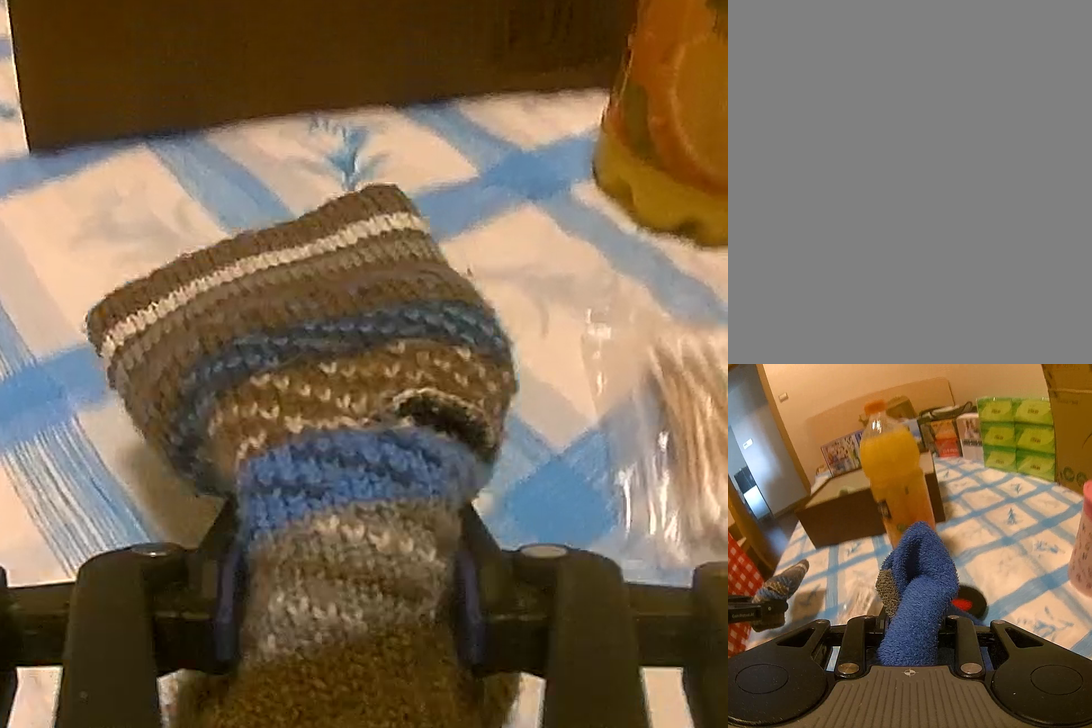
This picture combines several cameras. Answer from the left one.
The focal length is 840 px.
Tell me the distance from the viewpoint to the point at 488,596. Give it in mm.
98
Estimate the distance between the camera and the point at 26,274. Give it in mm.
278
Which is nearer to us in this shot, the point at 276,659 or the point at 321,306?
point at 276,659
For this image, determine the depth of the point at 545,130. Give it in mm.
375
